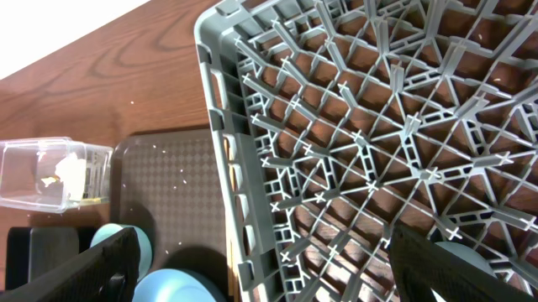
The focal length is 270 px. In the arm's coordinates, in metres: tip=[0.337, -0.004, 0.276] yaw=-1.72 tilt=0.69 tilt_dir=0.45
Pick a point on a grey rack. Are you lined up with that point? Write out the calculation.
Grey rack: at (281, 49)
Where the gripper would land if it went straight down: (359, 201)
Error right in the image ≈ -0.103 m
Error up in the image ≈ 0.219 m
Image right, in the arm's axes = (cos(yaw), sin(yaw)) = (cos(-1.72), sin(-1.72)) = (-0.149, -0.989)
Image up, in the arm's axes = (-sin(yaw), cos(yaw)) = (0.989, -0.149)
Move = error right × image right + error up × image up = -0.103 × (-0.149, -0.989) + 0.219 × (0.989, -0.149) = (0.232, 0.069) m
Goal = tip + move = (0.337, -0.004) + (0.232, 0.069) = (0.569, 0.065) m
Length of the move = √(0.232² + 0.069²) = 0.242 m
Lined up (within 0.02 m)? 0.242 ≥ 0.02, so no
